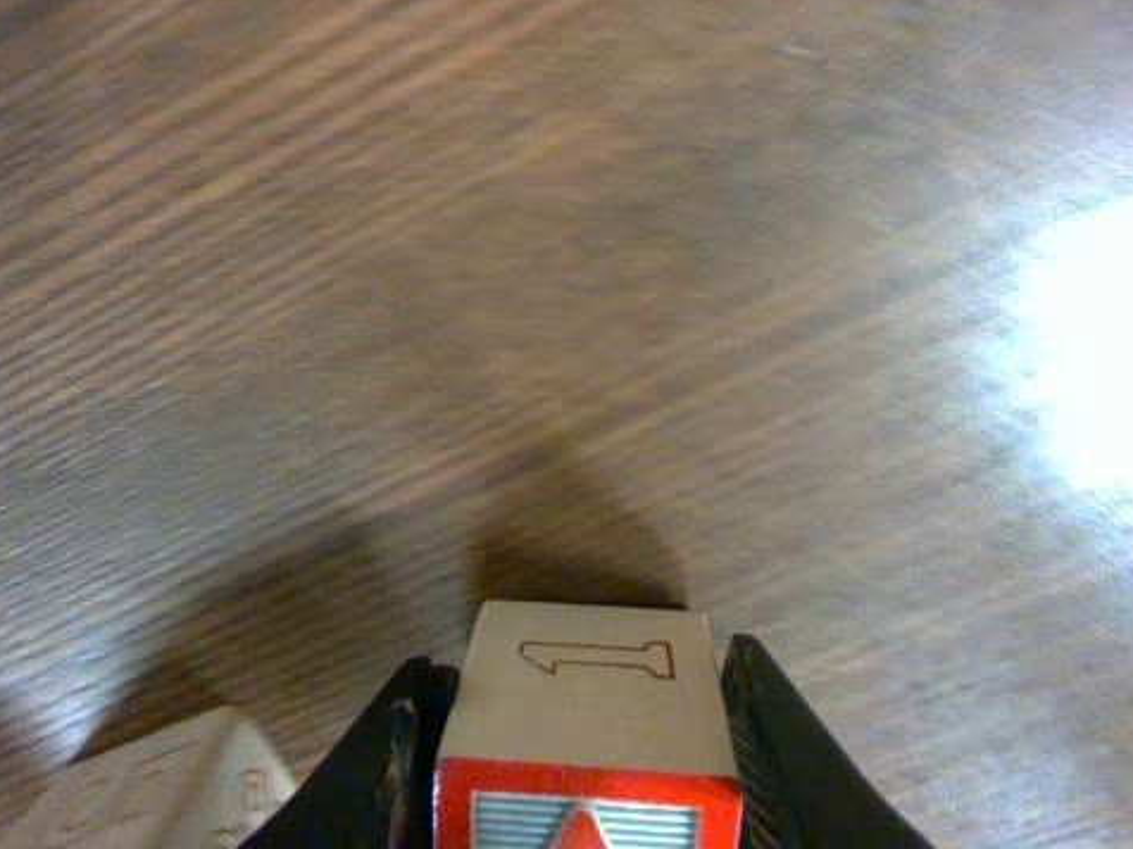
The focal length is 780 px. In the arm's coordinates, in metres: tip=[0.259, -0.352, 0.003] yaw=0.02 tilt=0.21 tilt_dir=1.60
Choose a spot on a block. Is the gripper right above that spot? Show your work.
Block: at (586, 762)
Where the gripper would land: (554, 696)
Error right in the picture ≈ 0.004 m
Error up in the picture ≈ 0.005 m, after correcting for the viewing angle (in raw pixels, the point is below the landing spot)
Picture right, in the arm's axes = (cos(yaw), sin(yaw)) = (cos(0.02), sin(0.02)) = (1.000, 0.020)
Picture up, in the arm's axes = (-sin(yaw), cos(yaw)) = (-0.020, 1.000)
Move = error right × picture right + error up × picture up = 0.004 × (1.000, 0.020) + 0.005 × (-0.020, 1.000) = (0.004, 0.005) m
Goal = tip + move = (0.259, -0.352) + (0.004, 0.005) = (0.263, -0.347) m
Length of the move = √(0.004² + 0.005²) = 0.006 m
Lined up (within 0.02 m)? 0.006 < 0.02, so yes
